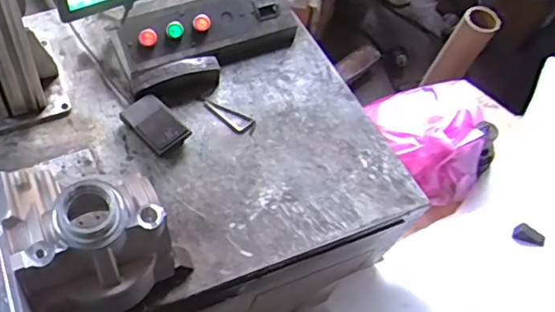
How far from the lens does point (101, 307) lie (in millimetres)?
680

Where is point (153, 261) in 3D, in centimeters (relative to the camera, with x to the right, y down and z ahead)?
(-15.8, 13.4, 67.9)

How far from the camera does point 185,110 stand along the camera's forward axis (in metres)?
0.918

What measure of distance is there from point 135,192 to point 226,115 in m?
0.310

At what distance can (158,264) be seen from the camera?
0.689m

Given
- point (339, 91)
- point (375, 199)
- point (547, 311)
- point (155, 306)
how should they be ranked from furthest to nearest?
point (547, 311) > point (339, 91) > point (375, 199) > point (155, 306)

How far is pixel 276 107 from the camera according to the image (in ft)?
3.165

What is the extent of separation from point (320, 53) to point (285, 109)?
0.487ft

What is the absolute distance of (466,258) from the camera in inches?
46.97

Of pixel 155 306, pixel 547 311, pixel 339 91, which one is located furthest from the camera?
pixel 547 311

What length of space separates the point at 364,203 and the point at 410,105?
0.669 m

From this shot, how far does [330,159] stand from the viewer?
3.027ft

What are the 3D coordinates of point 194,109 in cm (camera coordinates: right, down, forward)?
(-14.3, -7.9, 92.0)

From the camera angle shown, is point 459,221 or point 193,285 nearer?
point 193,285

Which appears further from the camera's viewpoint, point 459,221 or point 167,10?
point 459,221

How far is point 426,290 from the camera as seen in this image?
46.03 inches

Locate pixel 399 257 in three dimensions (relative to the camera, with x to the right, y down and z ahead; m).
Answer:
(0.232, 0.201, 1.186)

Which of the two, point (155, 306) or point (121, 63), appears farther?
point (121, 63)

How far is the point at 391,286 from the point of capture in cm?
112.0

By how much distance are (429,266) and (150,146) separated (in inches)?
25.22

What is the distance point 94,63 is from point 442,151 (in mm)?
766

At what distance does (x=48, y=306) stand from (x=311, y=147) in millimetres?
492

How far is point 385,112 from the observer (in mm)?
1495
